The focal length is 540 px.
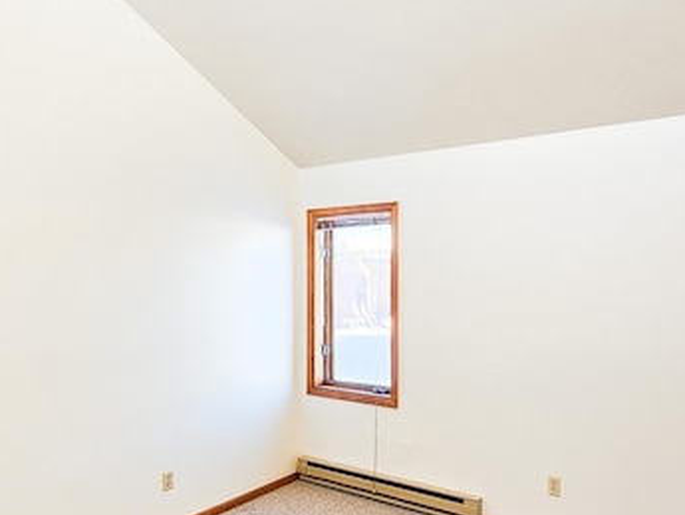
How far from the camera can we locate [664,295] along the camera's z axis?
250cm

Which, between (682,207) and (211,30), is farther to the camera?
(211,30)

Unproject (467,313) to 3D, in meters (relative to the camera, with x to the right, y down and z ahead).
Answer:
(0.77, 0.34, 3.20)

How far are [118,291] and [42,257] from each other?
1.29 feet

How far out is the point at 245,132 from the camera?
12.2 ft

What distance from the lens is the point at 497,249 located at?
309 cm

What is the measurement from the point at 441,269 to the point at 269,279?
4.07 ft

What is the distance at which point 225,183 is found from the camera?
3.56 m

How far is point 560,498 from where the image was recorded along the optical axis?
277 cm

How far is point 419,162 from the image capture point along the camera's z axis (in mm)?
3464

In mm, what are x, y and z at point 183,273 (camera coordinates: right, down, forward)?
(-914, 102, 3306)

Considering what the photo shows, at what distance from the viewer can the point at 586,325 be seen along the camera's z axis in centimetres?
273

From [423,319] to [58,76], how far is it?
91.5 inches

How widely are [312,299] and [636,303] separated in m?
2.27

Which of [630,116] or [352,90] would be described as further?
[352,90]

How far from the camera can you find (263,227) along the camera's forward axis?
12.5ft

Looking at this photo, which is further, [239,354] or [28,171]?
[239,354]

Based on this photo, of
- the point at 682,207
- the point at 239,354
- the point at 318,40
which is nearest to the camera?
the point at 682,207

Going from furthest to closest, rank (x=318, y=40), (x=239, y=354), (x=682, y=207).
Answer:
(x=239, y=354) → (x=318, y=40) → (x=682, y=207)

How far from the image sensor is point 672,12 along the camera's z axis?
212 cm

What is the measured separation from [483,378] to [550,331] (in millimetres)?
516

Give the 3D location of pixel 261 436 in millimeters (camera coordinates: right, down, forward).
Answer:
(-542, 1235, 3725)

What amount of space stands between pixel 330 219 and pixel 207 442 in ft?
5.62
